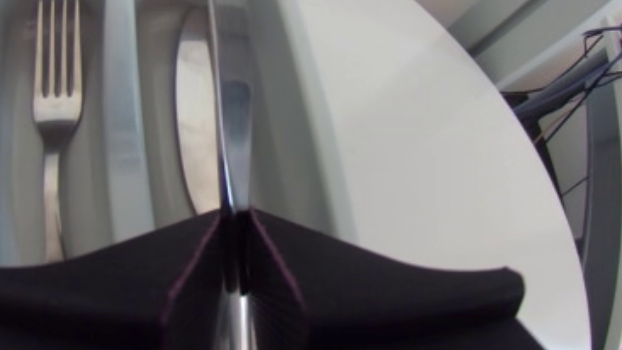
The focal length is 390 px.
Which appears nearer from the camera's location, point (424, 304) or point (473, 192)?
point (424, 304)

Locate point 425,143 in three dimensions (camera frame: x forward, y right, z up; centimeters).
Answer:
(22.7, 7.0, 1.7)

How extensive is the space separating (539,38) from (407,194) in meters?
0.167

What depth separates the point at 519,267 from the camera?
23.8cm

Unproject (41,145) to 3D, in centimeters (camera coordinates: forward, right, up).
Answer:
(13.1, -10.9, 0.9)

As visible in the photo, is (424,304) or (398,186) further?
(398,186)

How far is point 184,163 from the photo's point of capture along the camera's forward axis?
0.517 feet

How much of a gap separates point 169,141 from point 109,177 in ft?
0.140

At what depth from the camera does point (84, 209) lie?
0.129 m

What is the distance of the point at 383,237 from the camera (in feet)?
0.642

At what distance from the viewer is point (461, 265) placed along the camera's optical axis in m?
0.215

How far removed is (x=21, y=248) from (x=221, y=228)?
9.8 centimetres

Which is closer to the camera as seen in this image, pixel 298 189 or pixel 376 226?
pixel 298 189

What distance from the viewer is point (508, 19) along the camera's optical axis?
0.260 m

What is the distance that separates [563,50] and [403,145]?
0.530 feet

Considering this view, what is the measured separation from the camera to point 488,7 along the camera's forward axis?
27.2cm

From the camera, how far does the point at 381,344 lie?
4.8 centimetres
